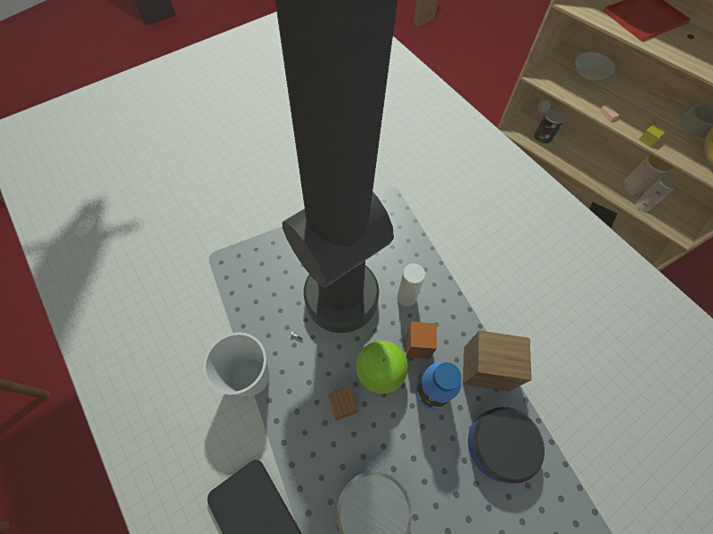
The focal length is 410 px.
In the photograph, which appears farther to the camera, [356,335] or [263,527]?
[356,335]

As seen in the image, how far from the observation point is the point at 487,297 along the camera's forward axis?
0.613 meters

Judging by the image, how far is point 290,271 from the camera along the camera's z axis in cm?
62.8

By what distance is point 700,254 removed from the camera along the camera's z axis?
165.6 cm

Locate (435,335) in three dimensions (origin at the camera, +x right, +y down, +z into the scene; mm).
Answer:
(102, 90, 529)

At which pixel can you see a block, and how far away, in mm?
(496,361), 491 mm

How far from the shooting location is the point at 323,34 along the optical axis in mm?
197

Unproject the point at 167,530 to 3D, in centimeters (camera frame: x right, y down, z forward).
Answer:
(-22.2, 30.9, 47.7)

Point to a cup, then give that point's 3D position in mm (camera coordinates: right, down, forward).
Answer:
[236,365], at (-163, 134, 555)

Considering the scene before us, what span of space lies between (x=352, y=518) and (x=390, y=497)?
0.158ft

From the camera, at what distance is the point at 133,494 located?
493 millimetres

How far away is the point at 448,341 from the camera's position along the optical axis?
58.1 cm

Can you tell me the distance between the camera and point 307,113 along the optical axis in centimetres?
25.0

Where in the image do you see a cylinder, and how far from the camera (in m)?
(411, 285), 0.535 m

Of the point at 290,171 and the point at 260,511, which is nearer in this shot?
the point at 260,511

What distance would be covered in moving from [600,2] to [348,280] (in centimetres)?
127.3

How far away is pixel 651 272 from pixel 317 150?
23.95 inches

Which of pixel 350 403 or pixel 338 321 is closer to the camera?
pixel 350 403

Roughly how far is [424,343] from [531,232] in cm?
28.8

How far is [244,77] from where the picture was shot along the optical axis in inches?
32.39
